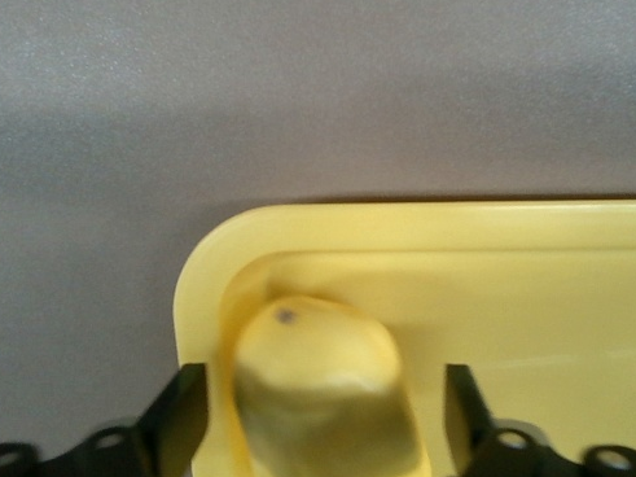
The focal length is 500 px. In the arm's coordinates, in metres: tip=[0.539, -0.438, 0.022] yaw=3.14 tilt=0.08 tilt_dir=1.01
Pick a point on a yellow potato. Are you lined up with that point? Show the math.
Yellow potato: pixel (321, 379)
Where the gripper would land: (326, 405)
Gap right in the image ≈ 0.001 m
Gap up in the image ≈ 0.018 m
Image right, in the arm's axes = (cos(yaw), sin(yaw)) = (cos(3.14), sin(3.14)) = (-1.000, 0.002)
Image up, in the arm's axes = (-sin(yaw), cos(yaw)) = (-0.002, -1.000)
Move = gap right × image right + gap up × image up = 0.001 × (-1.000, 0.002) + 0.018 × (-0.002, -1.000) = (-0.001, -0.018) m
Target = tip + move = (0.539, -0.438) + (-0.001, -0.018) = (0.538, -0.456) m
Distance to move = √((-0.001)² + (-0.018)²) = 0.018 m
Lined up (within 0.02 m)? 0.018 < 0.02, so yes
